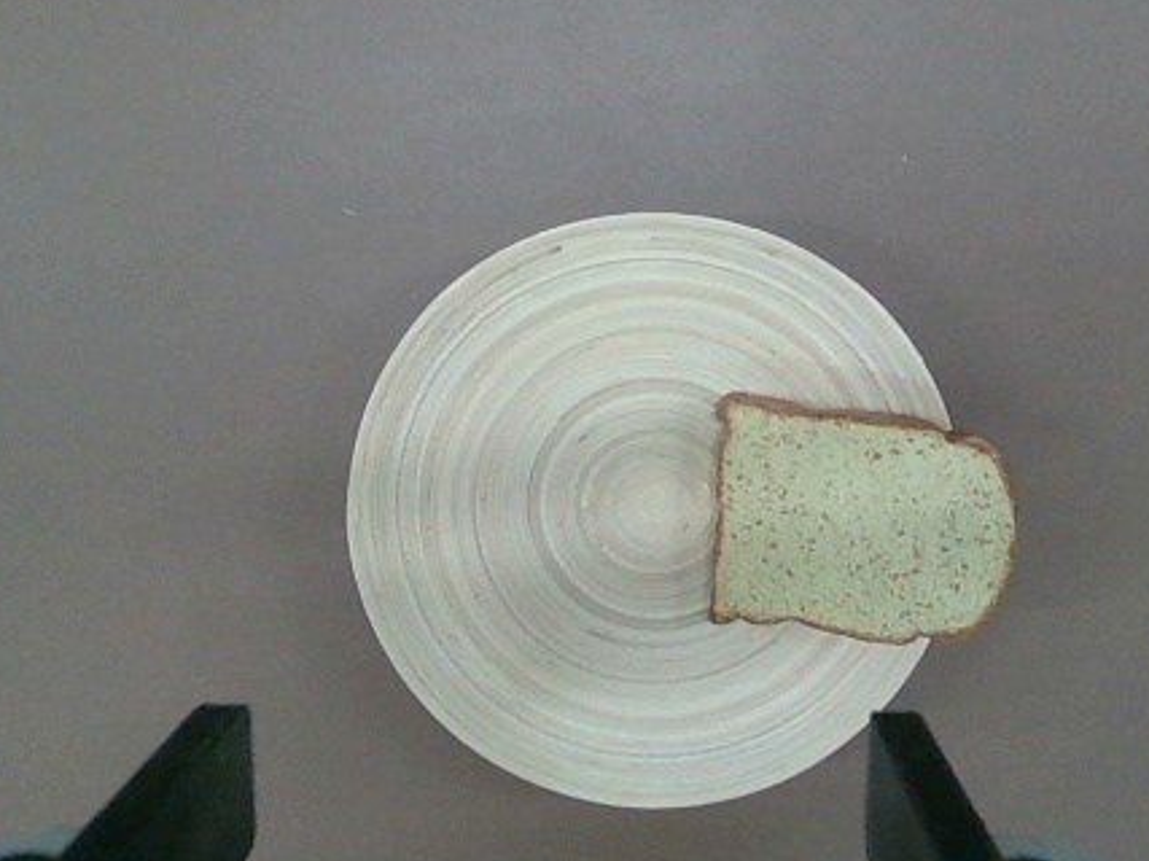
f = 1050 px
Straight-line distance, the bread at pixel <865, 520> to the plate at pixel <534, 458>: 16.7 centimeters.
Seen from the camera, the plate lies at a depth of 53.2 centimeters.
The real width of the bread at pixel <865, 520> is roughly 13.9 centimeters.
